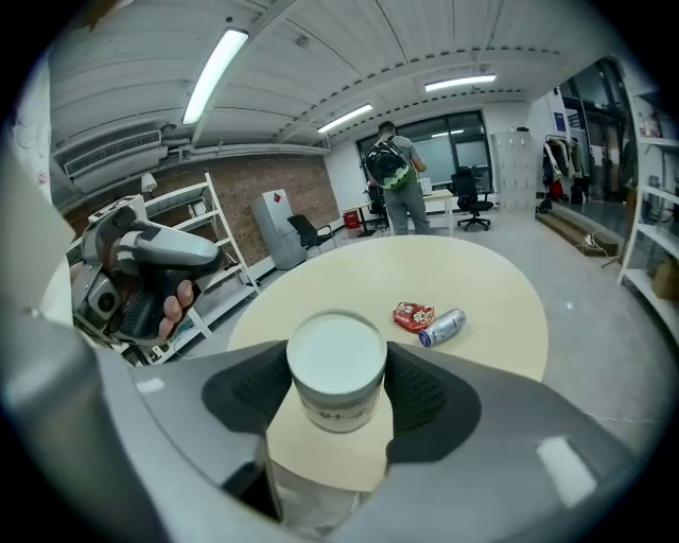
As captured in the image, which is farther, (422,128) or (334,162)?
(334,162)

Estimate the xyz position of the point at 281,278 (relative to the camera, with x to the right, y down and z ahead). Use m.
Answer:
(-0.300, 0.062, 0.782)

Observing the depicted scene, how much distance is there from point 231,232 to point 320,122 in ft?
10.005

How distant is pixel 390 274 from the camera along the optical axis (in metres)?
0.543

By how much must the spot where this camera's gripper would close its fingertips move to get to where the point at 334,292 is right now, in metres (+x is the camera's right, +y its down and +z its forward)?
(-0.015, 0.036, 0.437)

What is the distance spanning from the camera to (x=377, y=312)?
0.398 meters

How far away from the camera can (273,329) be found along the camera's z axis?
44.4 centimetres

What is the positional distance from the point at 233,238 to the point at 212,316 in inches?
57.23

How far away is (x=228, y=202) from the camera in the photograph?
246.2 cm

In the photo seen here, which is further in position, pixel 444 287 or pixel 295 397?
pixel 444 287

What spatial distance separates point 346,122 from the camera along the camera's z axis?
3.255 m

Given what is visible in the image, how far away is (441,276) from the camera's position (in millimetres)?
445

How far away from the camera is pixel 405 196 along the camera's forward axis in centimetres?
154.5

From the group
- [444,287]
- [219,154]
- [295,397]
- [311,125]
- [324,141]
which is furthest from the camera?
[324,141]

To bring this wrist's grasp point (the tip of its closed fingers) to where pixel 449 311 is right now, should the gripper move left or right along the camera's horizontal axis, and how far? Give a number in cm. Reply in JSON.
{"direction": "right", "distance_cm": 22.3}

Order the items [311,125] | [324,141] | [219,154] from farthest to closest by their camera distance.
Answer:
[324,141] → [311,125] → [219,154]

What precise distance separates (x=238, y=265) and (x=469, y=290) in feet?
8.262

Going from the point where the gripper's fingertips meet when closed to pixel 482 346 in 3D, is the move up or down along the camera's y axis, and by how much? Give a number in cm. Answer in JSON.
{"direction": "down", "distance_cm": 9.5}

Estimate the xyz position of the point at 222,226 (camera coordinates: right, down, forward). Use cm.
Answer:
(-203.8, -68.0, 235.0)

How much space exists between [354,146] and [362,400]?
5.347m

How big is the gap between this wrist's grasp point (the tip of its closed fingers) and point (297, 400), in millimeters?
244

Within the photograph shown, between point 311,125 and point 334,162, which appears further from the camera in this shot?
point 334,162

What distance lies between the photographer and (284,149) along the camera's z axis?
9.721 ft

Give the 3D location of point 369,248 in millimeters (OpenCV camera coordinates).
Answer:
(147, -89, 815)

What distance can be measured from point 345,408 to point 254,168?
3.910 meters

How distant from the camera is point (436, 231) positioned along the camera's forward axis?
2.739 meters

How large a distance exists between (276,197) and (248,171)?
994 millimetres
